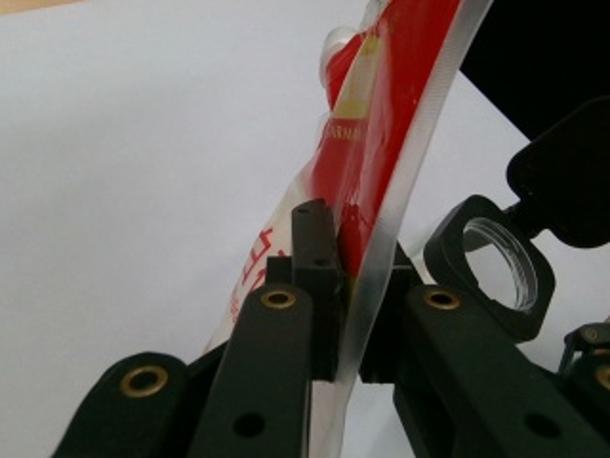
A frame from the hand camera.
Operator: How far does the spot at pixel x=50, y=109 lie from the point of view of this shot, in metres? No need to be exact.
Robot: 0.24 m.
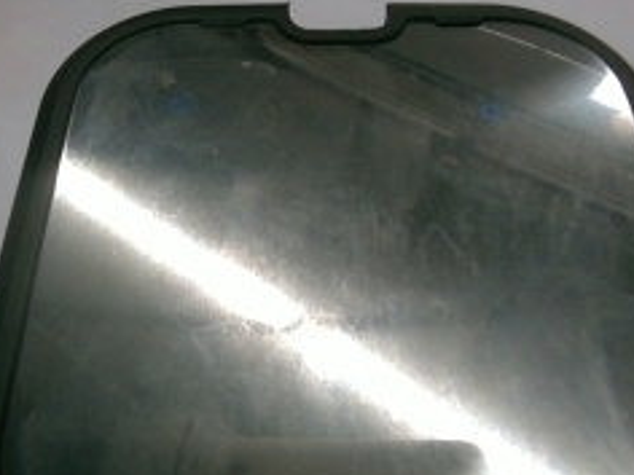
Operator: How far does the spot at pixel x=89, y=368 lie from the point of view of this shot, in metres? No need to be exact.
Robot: 0.08 m.
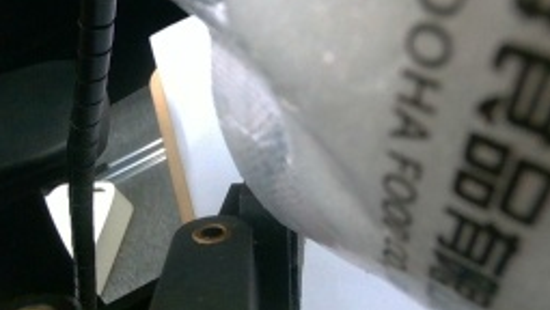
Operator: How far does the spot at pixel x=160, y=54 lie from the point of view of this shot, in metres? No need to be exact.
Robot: 0.36 m.
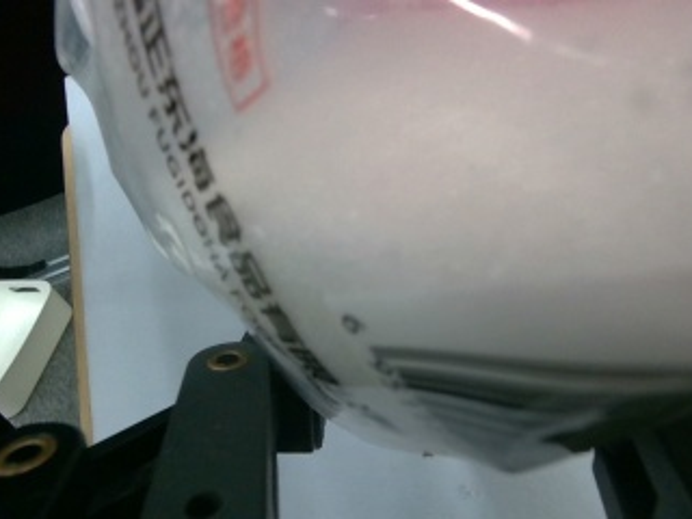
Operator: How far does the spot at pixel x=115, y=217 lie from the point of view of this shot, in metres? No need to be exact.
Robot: 0.23 m.
